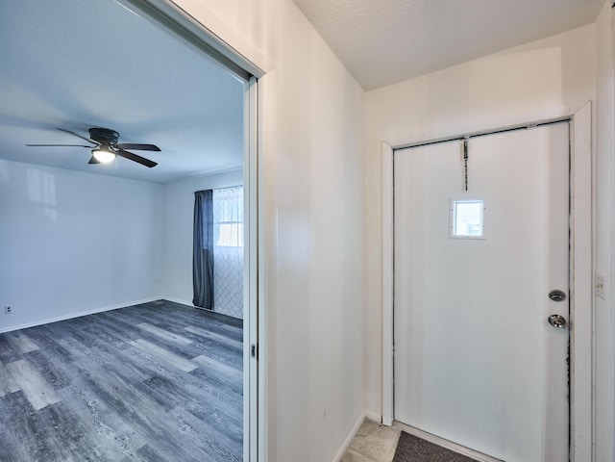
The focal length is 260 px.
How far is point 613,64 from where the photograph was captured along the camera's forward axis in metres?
1.08

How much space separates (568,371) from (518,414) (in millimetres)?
372

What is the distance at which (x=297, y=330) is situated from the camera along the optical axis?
1.19 meters

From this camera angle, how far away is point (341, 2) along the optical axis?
1.14m

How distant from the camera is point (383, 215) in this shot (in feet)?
5.89

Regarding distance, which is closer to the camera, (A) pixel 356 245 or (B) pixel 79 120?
(A) pixel 356 245

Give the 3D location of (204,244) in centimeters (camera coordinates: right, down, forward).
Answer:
(-185, 25, 457)

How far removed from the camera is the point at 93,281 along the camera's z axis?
14.6 ft

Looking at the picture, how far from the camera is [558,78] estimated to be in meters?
1.32

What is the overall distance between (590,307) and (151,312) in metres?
5.34

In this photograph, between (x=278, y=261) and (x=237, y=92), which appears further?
(x=237, y=92)

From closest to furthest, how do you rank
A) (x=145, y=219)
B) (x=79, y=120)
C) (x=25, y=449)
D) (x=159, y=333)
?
(x=25, y=449)
(x=79, y=120)
(x=159, y=333)
(x=145, y=219)

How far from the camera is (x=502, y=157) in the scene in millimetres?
1484

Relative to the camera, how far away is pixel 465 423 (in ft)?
5.24

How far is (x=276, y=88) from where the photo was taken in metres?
1.06

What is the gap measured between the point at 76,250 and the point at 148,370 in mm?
2992

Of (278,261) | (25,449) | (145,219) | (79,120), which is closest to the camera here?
(278,261)

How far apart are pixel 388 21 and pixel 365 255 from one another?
1.36 m

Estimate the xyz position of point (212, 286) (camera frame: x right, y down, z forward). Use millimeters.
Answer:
(-1667, 973, 4496)

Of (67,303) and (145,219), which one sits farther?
(145,219)

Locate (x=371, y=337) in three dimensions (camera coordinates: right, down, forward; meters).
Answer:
(0.47, 0.77, 1.86)

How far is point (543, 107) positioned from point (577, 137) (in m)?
0.22

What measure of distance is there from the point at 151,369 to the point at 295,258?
2.47 m
